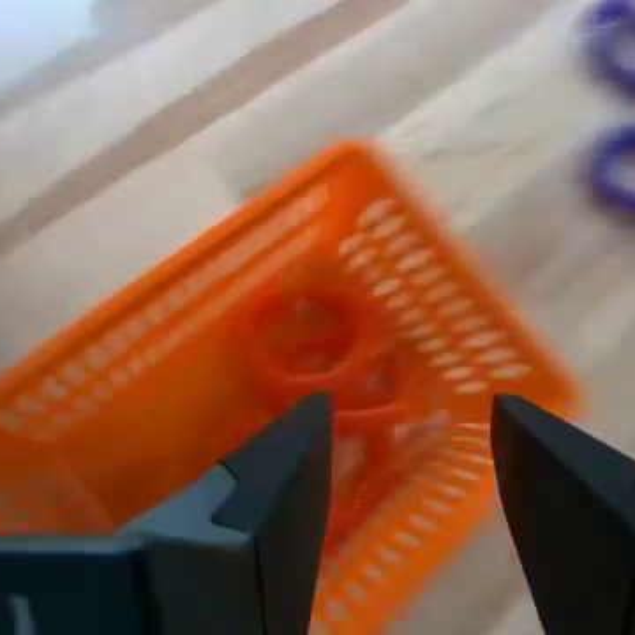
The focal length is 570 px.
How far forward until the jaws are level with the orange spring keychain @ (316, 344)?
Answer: Roughly 88 mm.
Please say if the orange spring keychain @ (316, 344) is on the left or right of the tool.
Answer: Left.
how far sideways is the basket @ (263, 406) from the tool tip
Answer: 49 mm to the left.
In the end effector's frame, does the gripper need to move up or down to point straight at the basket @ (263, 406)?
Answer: Down.
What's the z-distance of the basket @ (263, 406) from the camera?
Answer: Roughly 201 mm.
